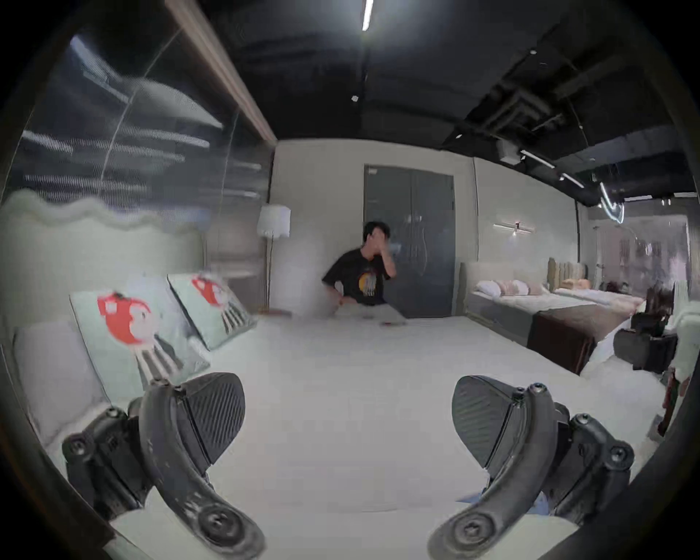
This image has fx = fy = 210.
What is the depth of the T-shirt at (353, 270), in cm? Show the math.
Physical span ≈ 44.1 cm
Edge pixels: (336, 261), (383, 286)
Span in the image = sqrt((383 - 336)^2 + (286 - 261)^2) = 53 px
Distance = focal length * physical span / span in the image = 210 * 44.1 / 53 = 174.7 cm
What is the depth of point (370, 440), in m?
0.37
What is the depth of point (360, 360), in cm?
78.0
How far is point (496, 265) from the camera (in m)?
2.77
